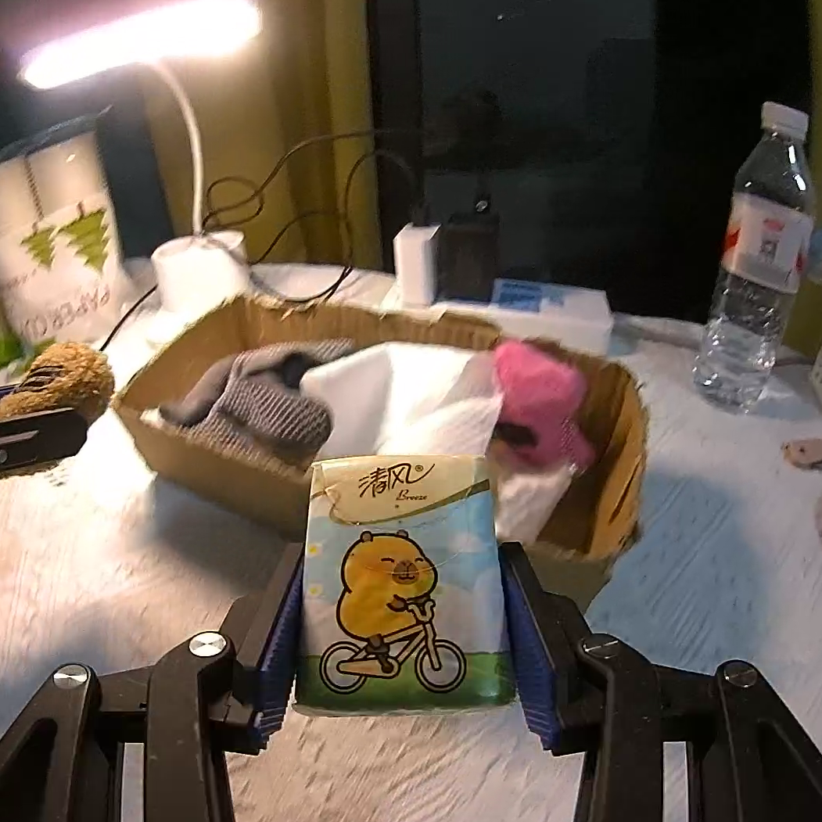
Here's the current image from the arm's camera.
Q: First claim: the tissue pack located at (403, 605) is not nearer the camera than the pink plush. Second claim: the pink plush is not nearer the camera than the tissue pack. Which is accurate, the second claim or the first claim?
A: The second claim.
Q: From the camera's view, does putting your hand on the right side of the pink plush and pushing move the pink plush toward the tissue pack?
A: Yes.
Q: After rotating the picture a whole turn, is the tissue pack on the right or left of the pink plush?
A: Left.
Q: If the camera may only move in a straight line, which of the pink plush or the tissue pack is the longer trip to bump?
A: The pink plush.
